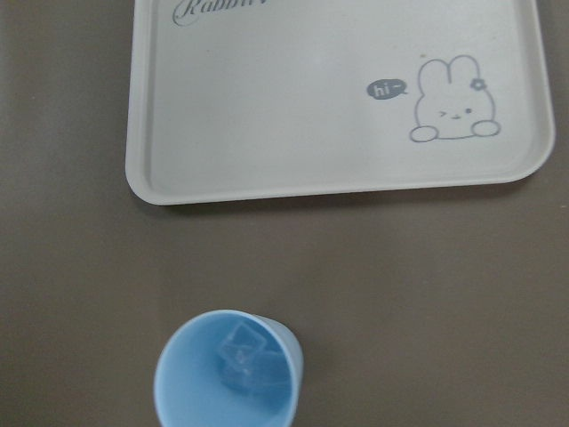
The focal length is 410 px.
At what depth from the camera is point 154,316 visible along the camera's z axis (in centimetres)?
30.9

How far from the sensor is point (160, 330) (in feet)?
1.005

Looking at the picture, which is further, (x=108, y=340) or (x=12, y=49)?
(x=12, y=49)

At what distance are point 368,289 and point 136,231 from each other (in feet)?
0.602

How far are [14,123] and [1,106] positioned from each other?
0.081 ft

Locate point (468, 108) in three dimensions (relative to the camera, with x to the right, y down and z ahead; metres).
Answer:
(0.130, -0.074, 0.291)

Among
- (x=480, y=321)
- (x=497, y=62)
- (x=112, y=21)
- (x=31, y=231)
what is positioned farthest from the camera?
(x=112, y=21)

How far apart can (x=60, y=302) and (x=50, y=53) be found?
8.84 inches

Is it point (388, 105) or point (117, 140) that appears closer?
point (388, 105)

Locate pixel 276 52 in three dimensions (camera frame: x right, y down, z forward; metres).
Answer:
(-0.007, -0.127, 0.329)

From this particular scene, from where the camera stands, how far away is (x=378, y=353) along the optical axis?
10.80 inches

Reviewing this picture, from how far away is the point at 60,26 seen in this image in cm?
37.7

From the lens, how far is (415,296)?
10.88 inches

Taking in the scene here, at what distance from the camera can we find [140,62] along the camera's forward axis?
0.346 metres

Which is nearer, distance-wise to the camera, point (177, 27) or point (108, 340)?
point (108, 340)

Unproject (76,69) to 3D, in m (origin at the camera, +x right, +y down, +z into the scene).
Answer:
(-0.185, -0.126, 0.364)

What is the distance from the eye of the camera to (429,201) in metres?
0.286

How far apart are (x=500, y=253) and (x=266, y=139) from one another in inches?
7.21

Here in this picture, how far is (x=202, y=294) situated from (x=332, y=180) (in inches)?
5.04

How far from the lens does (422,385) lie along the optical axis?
0.266m

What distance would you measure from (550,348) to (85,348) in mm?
325

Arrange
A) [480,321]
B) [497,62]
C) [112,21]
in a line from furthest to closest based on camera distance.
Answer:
[112,21] > [497,62] > [480,321]

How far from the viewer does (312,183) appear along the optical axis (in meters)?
0.303
